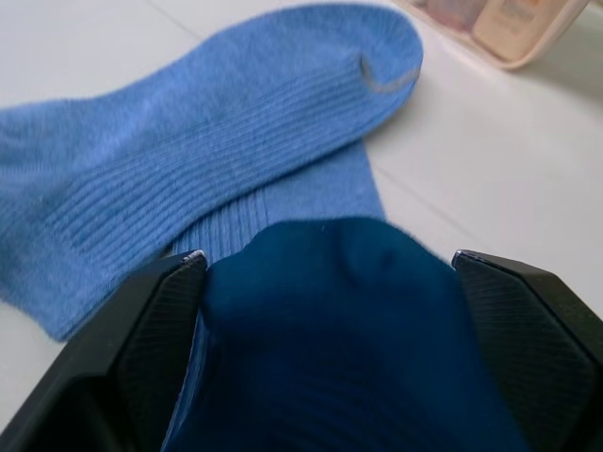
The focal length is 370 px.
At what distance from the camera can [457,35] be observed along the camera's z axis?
23.5 centimetres

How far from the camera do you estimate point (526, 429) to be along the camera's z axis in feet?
0.233

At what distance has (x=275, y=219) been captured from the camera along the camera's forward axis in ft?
0.423

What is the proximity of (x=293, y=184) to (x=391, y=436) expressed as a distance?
0.290 ft

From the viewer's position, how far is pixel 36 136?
0.423 feet

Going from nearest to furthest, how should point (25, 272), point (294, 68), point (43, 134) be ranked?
point (25, 272)
point (43, 134)
point (294, 68)

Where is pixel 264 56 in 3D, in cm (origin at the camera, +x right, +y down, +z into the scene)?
(-1.7, -7.7, 16.5)

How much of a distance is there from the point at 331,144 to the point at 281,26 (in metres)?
0.074

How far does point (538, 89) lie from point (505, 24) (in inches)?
1.71

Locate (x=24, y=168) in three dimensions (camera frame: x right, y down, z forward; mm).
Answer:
(-93, -20, 122)

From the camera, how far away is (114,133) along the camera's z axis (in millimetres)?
136

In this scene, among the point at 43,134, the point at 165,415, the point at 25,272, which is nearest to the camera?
the point at 165,415

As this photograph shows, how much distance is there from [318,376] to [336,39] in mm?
154

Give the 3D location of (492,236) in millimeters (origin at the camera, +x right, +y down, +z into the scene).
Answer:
(77, 4, 147)

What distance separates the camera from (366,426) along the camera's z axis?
8.4 centimetres

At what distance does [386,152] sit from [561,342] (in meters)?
0.113

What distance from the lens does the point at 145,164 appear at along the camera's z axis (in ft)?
0.429

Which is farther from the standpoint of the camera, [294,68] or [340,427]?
[294,68]

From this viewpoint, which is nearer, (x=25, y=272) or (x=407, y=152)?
(x=25, y=272)

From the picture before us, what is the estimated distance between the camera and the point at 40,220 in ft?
0.367

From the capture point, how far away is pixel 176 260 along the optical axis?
3.45 inches

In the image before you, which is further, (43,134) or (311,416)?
(43,134)
